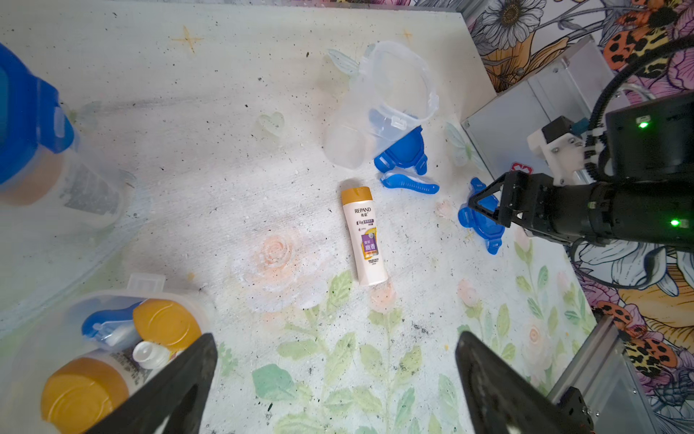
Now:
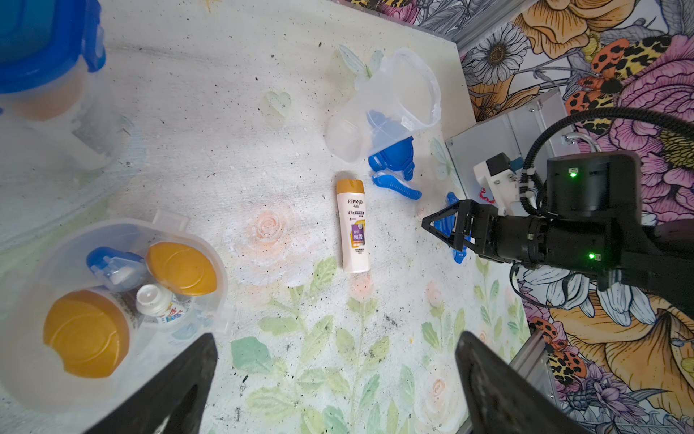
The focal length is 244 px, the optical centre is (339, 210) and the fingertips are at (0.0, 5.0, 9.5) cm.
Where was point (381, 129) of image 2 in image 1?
[382, 127]
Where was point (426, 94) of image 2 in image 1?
[419, 84]
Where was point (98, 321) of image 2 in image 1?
[90, 391]
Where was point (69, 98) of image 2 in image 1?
[50, 177]
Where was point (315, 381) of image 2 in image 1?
[343, 402]
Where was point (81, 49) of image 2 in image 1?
[36, 137]
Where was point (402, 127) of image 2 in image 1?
[393, 127]
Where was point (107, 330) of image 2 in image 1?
[100, 398]
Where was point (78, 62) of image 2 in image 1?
[40, 148]
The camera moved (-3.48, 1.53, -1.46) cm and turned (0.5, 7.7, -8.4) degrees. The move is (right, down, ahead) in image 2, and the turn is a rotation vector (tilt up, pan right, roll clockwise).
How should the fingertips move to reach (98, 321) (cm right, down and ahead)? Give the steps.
In image 1: (90, 391)
Lens distortion: small
With the camera's turn undone = (90, 391) rotated by (-0.5, -7.7, 8.4) degrees = (-21, 379)
Disparity in x = -21 − 98 = -119 px
Pixels from centre = -21 − 339 = -360 px
Depth = (focal length × move right − pixels from centre × move ahead) ÷ disparity = (244 × (-3.48) − (-360) × (-1.46)) ÷ (-119) = (-849.12 − 525.6) ÷ (-119) = -1374.72 ÷ (-119) = 11.6 cm
Right of the camera ≈ -11.5 cm
Down from the camera ≈ 5.0 cm
Offset = (right, down, depth) − fingertips = (-11.5, 5.0, 11.6) − (0.0, 5.0, 9.5) = (-11.5, 0.0, 2.1) cm
Between the fingers? no
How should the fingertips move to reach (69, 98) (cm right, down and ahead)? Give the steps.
In image 1: (50, 177)
Lens distortion: small
With the camera's turn undone = (50, 177) rotated by (-0.5, -7.7, 8.4) degrees = (-33, 120)
Disparity in x = -33 − 69 = -102 px
Pixels from centre = -33 − 339 = -372 px
Depth = (focal length × move right − pixels from centre × move ahead) ÷ disparity = (244 × (-3.48) − (-372) × (-1.46)) ÷ (-102) = (-849.12 − 543.12) ÷ (-102) = -1392.24 ÷ (-102) = 13.6 cm
Right of the camera ≈ -15.1 cm
Down from the camera ≈ -5.9 cm
Offset = (right, down, depth) − fingertips = (-15.1, -5.9, 13.6) − (0.0, 5.0, 9.5) = (-15.1, -10.9, 4.1) cm
Between the fingers? no
